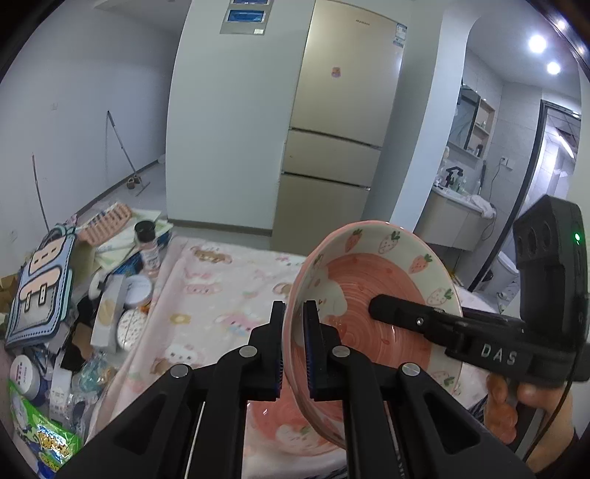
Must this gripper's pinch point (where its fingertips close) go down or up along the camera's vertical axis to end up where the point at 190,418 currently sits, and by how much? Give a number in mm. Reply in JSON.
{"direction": "down", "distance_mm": 18}

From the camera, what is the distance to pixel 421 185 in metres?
1.311

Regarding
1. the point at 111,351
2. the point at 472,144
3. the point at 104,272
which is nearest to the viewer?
the point at 111,351

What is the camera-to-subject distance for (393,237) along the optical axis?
5.27 inches

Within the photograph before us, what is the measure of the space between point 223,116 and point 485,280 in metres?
2.983

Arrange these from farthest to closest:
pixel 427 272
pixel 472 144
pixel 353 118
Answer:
1. pixel 472 144
2. pixel 353 118
3. pixel 427 272

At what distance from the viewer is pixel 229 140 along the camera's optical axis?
4.958 ft

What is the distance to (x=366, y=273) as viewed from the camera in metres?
0.148

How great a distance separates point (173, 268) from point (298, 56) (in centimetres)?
162.3

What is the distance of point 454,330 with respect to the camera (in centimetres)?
9.0

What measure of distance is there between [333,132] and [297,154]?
0.223 metres

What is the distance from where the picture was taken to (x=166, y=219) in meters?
1.869

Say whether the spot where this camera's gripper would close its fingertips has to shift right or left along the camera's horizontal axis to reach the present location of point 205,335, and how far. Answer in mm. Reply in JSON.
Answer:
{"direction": "left", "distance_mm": 135}

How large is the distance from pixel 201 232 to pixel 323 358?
1.946m

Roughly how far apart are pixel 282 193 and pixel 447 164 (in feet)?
5.166

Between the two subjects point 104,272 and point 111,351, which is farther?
point 104,272

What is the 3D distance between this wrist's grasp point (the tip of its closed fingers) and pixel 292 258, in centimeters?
39.0

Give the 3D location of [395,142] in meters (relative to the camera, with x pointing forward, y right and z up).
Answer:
(1.407, 0.732, 0.772)

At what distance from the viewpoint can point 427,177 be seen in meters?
1.276

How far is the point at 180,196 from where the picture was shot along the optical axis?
5.679 feet

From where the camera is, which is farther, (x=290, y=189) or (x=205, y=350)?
(x=290, y=189)

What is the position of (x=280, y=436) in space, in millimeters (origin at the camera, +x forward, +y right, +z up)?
(201, -17, -223)

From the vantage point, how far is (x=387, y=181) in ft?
4.989

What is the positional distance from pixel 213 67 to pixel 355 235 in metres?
1.767

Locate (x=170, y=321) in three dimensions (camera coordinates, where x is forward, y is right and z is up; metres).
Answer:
(0.308, -0.196, -0.115)

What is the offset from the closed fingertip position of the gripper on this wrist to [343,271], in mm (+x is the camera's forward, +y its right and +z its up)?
(15, 32, 20)

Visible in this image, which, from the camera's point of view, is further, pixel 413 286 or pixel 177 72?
pixel 177 72
